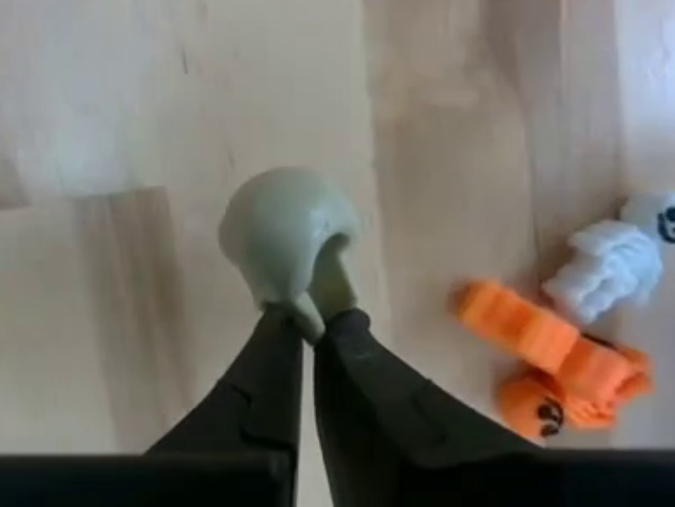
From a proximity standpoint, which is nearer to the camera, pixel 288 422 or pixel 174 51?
pixel 288 422

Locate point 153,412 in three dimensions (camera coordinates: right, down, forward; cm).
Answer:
(-3.9, 3.4, 11.7)

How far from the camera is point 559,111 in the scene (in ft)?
0.429

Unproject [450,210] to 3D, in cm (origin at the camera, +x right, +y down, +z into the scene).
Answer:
(2.4, -0.9, 12.8)

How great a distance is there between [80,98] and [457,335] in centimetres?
9.6

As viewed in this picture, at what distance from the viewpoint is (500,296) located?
124mm

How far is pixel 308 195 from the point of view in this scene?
0.093 m

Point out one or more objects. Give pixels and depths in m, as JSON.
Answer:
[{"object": "table", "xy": [25, 143], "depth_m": 0.100}]

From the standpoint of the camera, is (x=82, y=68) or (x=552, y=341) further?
(x=552, y=341)

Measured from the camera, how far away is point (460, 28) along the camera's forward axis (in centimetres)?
12.1

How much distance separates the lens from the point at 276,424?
6.4 centimetres

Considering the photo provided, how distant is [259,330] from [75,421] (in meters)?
0.051

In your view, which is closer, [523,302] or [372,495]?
[372,495]

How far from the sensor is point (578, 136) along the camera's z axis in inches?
5.25

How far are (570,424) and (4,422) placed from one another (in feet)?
0.402

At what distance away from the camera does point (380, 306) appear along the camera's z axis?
12.7 cm

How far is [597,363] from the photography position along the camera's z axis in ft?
0.405

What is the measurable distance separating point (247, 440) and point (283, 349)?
0.026 meters
